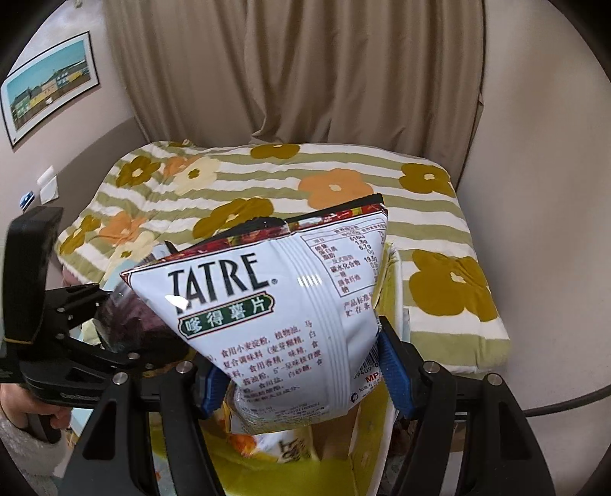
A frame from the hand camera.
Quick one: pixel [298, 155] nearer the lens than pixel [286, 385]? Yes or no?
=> No.
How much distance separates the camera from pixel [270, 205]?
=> Roughly 0.883 meters.
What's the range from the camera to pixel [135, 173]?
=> Roughly 1.091 meters.
